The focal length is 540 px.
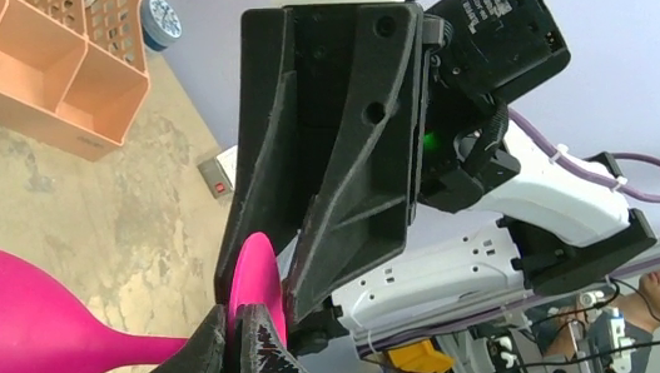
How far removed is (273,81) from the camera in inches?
8.62

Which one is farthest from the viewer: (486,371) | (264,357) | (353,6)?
(486,371)

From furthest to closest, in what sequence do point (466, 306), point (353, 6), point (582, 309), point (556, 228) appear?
point (466, 306), point (582, 309), point (556, 228), point (353, 6)

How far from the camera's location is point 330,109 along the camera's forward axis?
232 mm

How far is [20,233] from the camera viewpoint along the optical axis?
44.0 centimetres

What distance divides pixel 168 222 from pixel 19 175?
0.201m

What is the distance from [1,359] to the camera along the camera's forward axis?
0.149 meters

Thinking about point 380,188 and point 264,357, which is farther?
point 380,188

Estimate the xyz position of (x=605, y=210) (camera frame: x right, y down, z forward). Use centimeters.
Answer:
(22.8, 2.2, 47.5)

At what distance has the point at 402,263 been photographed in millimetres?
593

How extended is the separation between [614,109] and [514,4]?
1.805 feet

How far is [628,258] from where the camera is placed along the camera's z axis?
0.505 meters

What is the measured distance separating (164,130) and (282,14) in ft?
1.737

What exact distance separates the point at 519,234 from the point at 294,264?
433mm

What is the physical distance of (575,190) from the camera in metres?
0.447

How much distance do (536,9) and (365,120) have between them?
0.122 metres

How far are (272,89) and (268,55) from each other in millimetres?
15

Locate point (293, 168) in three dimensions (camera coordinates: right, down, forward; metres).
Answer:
(-0.016, -0.007, 0.233)

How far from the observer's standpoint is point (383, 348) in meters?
0.968

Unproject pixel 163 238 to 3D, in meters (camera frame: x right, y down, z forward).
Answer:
(-0.197, 0.061, 0.613)

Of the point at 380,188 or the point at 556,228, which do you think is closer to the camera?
the point at 380,188

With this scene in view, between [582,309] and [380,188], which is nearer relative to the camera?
[380,188]

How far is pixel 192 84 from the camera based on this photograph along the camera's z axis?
0.851 metres
